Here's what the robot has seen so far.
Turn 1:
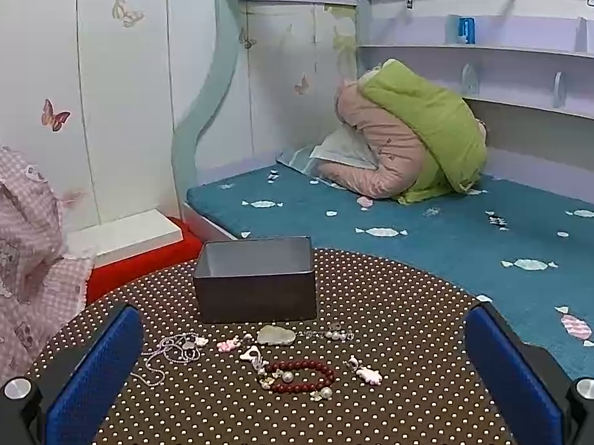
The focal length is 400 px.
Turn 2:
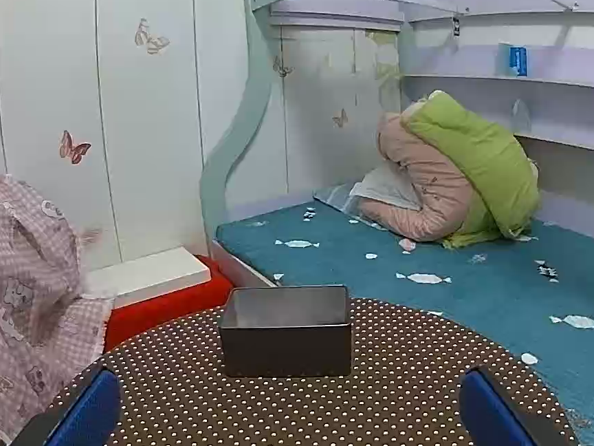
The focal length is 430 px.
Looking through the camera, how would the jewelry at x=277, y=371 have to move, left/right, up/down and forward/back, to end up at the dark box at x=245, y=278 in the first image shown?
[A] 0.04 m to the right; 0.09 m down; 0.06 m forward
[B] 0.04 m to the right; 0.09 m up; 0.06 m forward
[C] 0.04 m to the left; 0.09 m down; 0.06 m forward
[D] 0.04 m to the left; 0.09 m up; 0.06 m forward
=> D
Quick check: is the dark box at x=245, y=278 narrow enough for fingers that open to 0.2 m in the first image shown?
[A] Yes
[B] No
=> A
